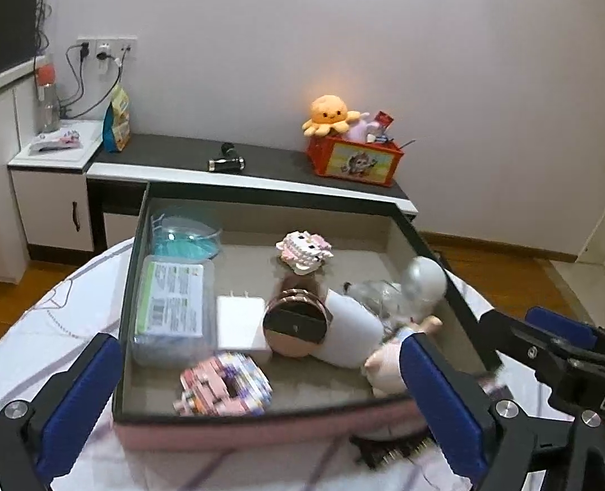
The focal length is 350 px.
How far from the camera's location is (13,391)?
0.162m

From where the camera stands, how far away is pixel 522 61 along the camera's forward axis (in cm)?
131.1

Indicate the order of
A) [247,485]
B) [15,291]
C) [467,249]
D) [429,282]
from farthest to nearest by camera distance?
1. [467,249]
2. [15,291]
3. [429,282]
4. [247,485]

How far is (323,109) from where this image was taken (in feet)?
3.874

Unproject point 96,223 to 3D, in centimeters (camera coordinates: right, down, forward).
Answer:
(-71.7, -7.6, 105.4)

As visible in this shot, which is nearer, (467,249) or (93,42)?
(93,42)

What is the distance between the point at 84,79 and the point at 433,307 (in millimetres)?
1374

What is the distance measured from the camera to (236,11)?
3.373ft

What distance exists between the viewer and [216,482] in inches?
6.85

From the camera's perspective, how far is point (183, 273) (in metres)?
0.260

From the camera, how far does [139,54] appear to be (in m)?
1.040

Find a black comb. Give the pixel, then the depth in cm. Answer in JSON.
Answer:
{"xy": [387, 452], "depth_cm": 21.1}

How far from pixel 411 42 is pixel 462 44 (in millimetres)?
277

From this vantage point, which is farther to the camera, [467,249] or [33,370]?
[467,249]

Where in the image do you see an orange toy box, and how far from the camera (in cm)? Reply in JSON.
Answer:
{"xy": [355, 161], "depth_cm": 126.8}

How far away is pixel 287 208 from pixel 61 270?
1158 mm

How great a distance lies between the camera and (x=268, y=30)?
3.602 feet

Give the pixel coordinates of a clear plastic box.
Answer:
(170,311)

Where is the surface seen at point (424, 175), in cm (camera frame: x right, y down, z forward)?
(61.6, -34.2, 163.6)

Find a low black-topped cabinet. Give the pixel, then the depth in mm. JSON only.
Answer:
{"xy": [266, 165], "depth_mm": 1231}

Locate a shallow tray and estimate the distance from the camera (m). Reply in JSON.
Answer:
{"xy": [132, 294], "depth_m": 0.218}

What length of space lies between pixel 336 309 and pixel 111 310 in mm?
181

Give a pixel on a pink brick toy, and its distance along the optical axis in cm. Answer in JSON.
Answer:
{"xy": [224, 384], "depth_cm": 20.5}
